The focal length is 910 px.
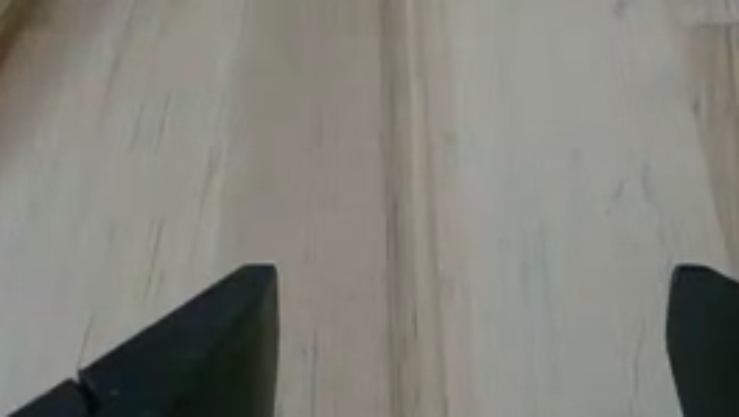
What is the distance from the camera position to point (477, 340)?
0.15 meters

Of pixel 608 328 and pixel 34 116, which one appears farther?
pixel 34 116

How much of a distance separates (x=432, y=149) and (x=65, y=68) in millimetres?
83

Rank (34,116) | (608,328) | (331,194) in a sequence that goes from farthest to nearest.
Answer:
(34,116) → (331,194) → (608,328)

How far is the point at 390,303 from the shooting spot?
0.510 feet

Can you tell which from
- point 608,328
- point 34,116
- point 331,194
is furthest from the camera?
point 34,116

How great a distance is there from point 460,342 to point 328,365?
22 millimetres

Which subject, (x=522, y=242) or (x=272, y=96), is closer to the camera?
(x=522, y=242)

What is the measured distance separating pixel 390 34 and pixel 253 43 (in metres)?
0.03

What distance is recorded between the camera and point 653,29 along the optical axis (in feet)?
0.58

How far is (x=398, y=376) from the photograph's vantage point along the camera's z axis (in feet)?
0.49

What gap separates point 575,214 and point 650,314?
0.02 metres

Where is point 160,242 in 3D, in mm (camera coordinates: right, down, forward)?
(-38, 6, 168)

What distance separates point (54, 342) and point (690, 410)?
0.356 feet

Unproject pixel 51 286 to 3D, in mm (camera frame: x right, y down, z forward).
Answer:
(-57, 14, 167)

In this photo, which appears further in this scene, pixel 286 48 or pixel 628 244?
pixel 286 48

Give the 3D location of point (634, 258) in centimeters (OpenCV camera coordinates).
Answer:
(4.5, 0.8, 15.2)

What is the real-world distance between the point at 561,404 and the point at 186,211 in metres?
0.08

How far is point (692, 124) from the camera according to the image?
164mm

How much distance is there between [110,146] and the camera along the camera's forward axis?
0.595ft

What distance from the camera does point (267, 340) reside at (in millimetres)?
100

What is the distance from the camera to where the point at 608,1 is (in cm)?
18.1

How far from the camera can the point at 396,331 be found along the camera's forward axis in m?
0.15
